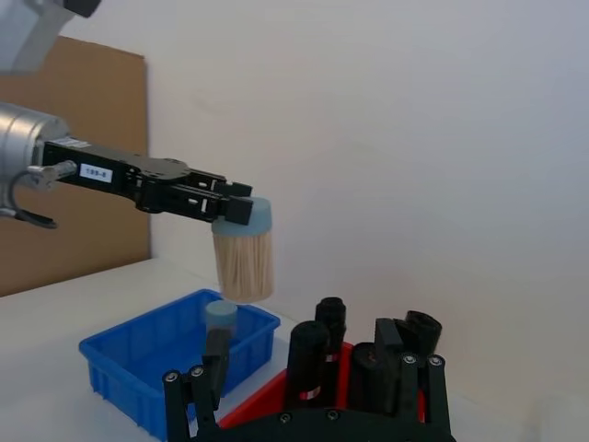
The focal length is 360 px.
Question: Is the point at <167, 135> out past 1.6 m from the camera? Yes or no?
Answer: No.

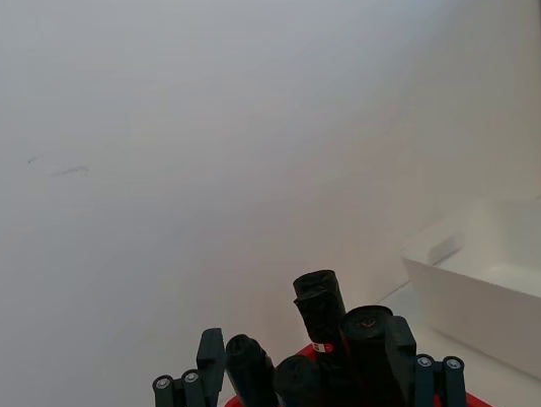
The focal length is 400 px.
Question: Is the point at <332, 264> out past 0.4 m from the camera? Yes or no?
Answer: Yes.

